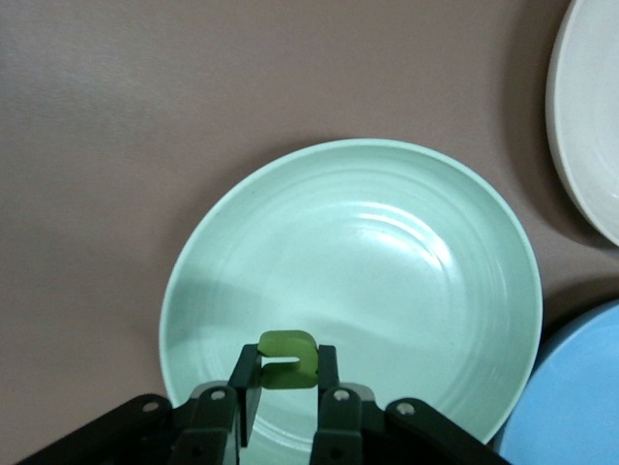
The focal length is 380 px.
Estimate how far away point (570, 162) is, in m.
0.21
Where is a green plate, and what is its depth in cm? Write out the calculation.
Location: (372, 246)
Edge pixels: (178, 260), (541, 303)
Size in pixels = sqrt((541 - 178)^2 + (303 - 260)^2) = 366 px
True size ≈ 19.0 cm
Depth = focal length * true size / size in pixels = 380 * 19.0 / 366 = 19.7 cm
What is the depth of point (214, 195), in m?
0.20
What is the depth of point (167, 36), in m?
0.18
